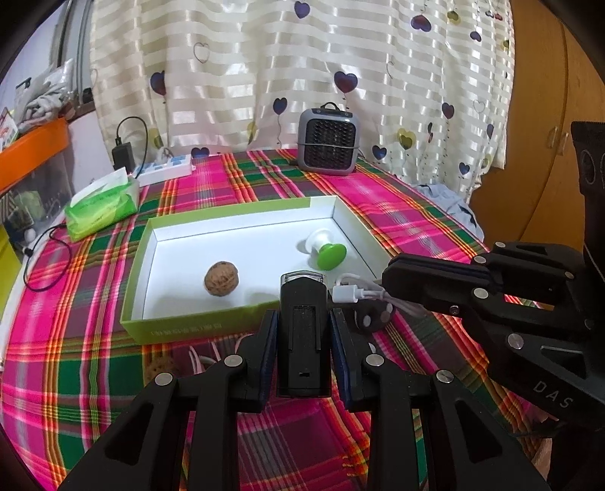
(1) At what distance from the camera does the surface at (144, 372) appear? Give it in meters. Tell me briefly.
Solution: The surface at (144, 372) lies at roughly 0.137 m from the camera.
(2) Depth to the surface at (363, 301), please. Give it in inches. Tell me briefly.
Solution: The range from the camera to the surface at (363, 301) is 7.1 in.
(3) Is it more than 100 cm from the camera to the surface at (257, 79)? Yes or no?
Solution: No.
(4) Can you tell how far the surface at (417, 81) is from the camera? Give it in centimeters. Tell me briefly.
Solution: The surface at (417, 81) is at a depth of 48.8 cm.
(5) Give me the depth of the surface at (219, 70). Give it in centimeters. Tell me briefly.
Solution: The surface at (219, 70) lies at roughly 36.4 cm from the camera.
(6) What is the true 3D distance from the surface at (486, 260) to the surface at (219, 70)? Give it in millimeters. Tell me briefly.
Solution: The straight-line distance between the surface at (486, 260) and the surface at (219, 70) is 563 mm.
